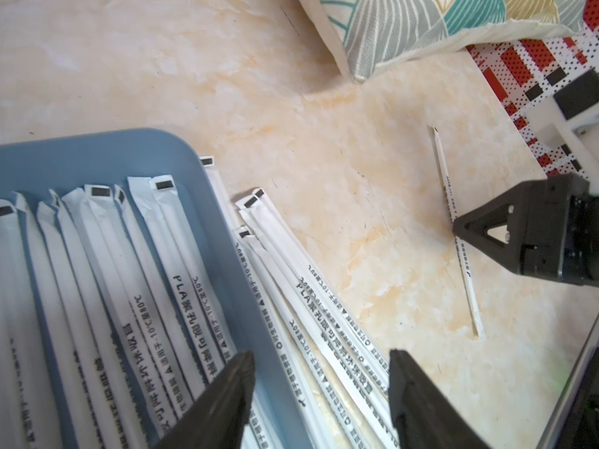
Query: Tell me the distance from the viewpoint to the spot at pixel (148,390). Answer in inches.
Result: 5.5in
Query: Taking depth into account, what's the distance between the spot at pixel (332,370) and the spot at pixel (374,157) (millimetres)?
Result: 189mm
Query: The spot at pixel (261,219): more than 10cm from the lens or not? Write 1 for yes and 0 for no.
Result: 1
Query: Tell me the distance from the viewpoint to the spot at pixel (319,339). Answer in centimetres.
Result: 18.0cm
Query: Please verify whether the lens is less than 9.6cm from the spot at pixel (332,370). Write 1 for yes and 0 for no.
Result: 0
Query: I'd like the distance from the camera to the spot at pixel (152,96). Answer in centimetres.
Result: 19.9cm
